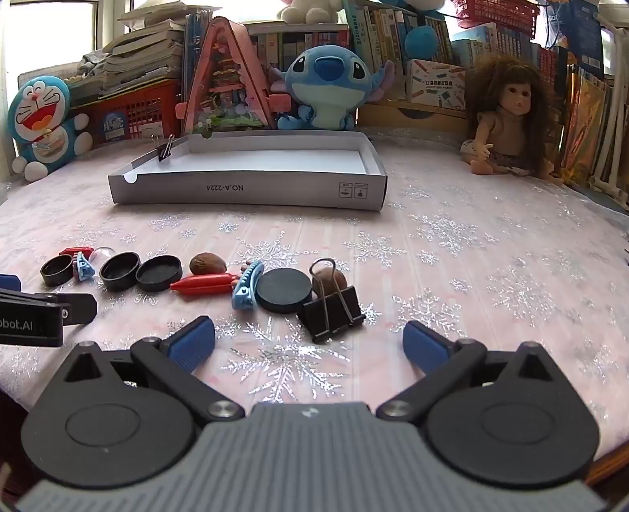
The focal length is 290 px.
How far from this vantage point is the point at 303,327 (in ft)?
0.52

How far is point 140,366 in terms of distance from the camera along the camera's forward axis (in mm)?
71

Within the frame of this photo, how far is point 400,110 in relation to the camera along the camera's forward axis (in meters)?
0.52

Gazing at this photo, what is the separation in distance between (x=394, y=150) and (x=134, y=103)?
57.5 centimetres

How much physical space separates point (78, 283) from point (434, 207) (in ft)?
1.11

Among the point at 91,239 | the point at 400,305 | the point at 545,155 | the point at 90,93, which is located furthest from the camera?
the point at 90,93

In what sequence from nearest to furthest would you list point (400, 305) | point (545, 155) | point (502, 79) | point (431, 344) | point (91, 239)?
point (431, 344) < point (400, 305) < point (91, 239) < point (502, 79) < point (545, 155)

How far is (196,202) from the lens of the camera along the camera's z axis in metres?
0.28

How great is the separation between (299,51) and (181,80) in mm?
263

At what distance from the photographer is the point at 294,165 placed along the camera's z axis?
38.8cm

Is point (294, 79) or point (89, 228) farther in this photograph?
point (294, 79)

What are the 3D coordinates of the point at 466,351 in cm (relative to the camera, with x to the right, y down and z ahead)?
(4.6, 2.9, 7.9)

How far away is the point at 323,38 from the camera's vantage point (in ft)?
1.62

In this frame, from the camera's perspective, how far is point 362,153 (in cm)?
43.0

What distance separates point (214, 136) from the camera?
1.498ft

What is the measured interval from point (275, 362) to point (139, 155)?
20.44 inches

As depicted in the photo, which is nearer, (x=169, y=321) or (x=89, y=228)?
(x=169, y=321)

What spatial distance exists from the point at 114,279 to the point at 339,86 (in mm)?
422

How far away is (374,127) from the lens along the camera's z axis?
0.54 meters

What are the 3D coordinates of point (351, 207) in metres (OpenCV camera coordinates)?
(0.035, -0.046, 0.276)

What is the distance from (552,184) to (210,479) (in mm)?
613

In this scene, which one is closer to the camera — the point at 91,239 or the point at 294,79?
the point at 91,239

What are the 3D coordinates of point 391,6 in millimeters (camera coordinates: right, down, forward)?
(169, -535, 455)
